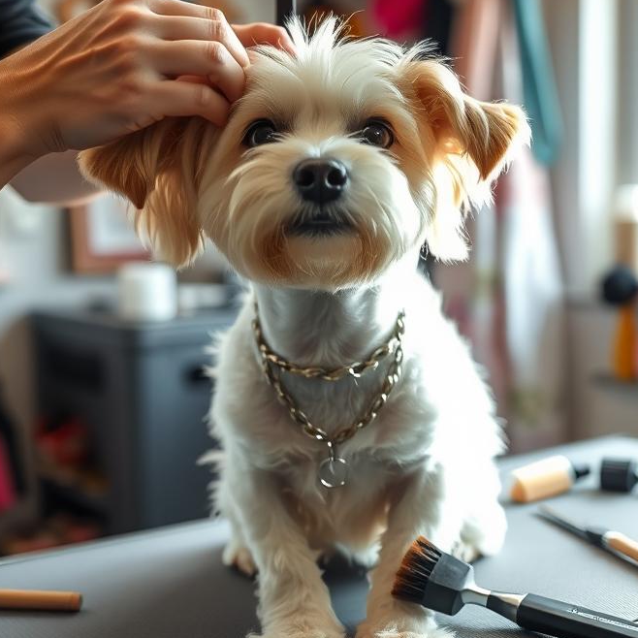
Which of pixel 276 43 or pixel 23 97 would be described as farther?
pixel 276 43

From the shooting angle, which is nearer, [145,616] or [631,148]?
[145,616]

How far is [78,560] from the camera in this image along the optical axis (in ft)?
3.61

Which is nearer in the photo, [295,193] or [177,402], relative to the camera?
[295,193]

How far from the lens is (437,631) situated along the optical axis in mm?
810

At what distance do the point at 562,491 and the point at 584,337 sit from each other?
60.6 inches

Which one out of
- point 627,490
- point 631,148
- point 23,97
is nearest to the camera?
point 23,97

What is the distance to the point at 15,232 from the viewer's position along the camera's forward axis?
2656 millimetres

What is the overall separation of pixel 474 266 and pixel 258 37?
171 cm

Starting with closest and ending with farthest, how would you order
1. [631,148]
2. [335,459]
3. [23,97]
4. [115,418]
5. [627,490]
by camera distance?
[23,97], [335,459], [627,490], [115,418], [631,148]

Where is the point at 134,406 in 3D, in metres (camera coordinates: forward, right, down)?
(2.29, -0.42, 0.20)

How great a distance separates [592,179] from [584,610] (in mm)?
2066

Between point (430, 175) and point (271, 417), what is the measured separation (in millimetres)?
261

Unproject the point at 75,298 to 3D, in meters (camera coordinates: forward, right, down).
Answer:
(2.80, -0.68, -0.06)

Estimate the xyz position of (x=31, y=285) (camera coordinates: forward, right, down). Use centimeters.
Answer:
(272, -78, -9)

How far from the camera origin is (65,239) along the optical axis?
109 inches

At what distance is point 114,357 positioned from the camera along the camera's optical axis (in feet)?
7.59

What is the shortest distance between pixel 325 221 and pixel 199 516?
1.73m

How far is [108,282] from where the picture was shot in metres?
2.85

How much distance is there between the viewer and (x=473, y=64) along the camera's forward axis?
246 centimetres

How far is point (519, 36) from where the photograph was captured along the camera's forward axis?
250 cm

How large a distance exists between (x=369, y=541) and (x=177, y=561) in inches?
9.0

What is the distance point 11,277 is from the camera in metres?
2.67
